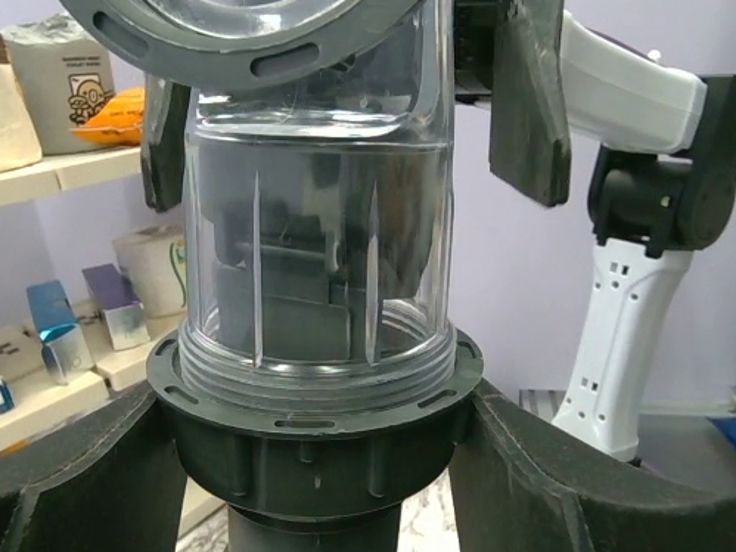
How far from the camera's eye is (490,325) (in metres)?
0.850

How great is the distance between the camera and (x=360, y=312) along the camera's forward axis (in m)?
0.096

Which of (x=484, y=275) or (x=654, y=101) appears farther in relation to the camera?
(x=484, y=275)

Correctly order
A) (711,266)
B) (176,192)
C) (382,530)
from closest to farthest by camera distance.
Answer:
(382,530)
(176,192)
(711,266)

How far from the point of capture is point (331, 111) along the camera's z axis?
0.091 meters

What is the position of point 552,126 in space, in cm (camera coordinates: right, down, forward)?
(4.2, -3.4, 13.4)

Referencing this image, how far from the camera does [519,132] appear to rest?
147 millimetres

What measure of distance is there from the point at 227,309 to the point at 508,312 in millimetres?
774

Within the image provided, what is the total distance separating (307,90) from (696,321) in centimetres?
82.5

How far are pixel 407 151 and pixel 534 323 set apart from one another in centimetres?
78.5

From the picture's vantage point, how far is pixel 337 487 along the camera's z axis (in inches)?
3.81

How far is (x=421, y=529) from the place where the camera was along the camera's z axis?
25.34 inches

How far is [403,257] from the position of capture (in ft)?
0.324

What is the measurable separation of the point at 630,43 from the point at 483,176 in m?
0.222

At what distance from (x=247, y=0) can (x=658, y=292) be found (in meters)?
0.461

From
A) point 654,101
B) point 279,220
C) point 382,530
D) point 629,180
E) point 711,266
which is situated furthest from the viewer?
point 711,266

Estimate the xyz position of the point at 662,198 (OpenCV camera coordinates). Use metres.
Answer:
(0.221, -0.058, 0.444)

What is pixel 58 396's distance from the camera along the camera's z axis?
0.521m

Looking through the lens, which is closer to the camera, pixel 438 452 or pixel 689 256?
pixel 438 452

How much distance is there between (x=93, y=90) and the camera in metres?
0.607

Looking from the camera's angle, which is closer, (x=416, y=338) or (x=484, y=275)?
(x=416, y=338)

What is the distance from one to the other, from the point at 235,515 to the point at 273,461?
2.9 cm

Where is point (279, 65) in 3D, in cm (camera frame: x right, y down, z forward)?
(-1.3, -3.0, 8.5)
